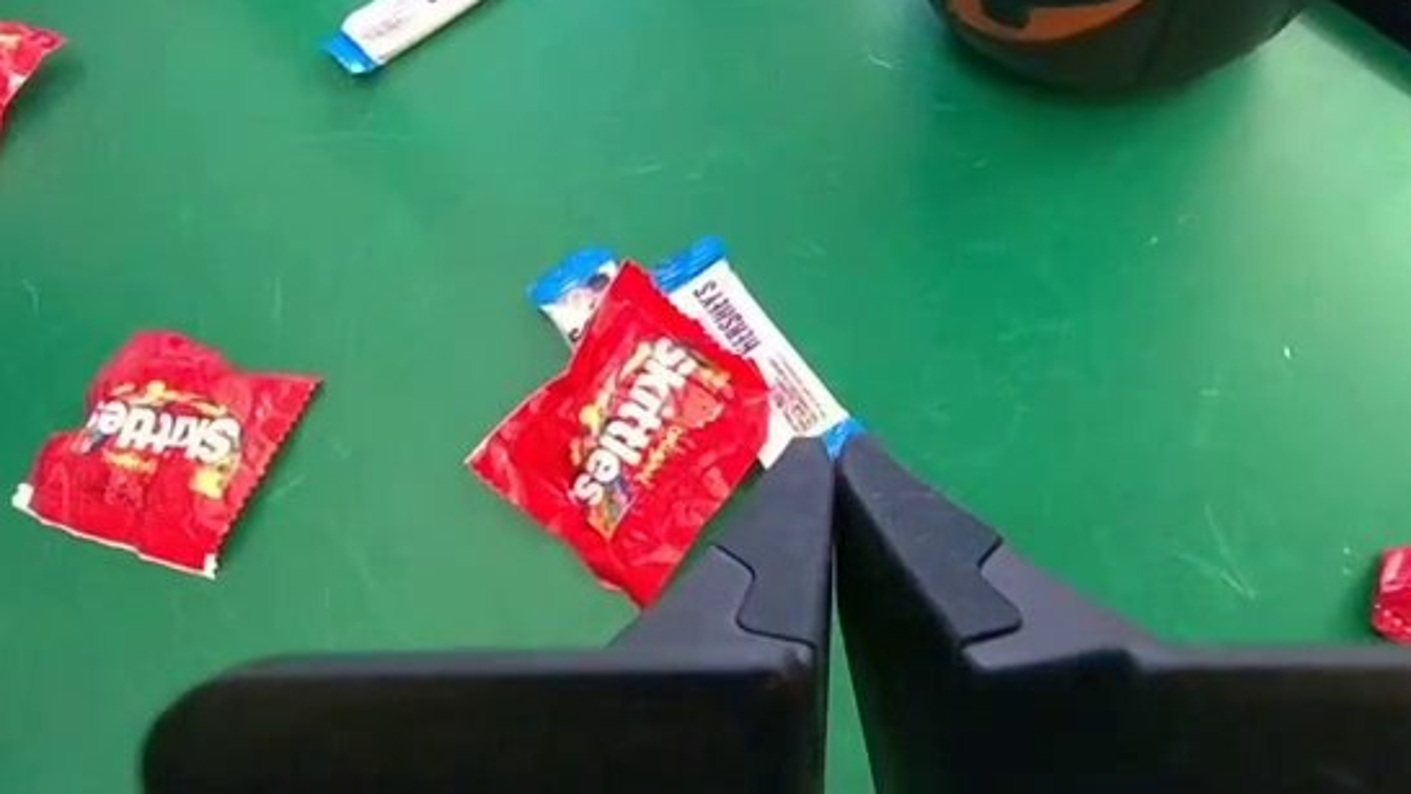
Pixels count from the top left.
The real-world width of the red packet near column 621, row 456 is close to 6.3 centimeters.
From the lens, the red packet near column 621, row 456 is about 24.9 centimeters away.
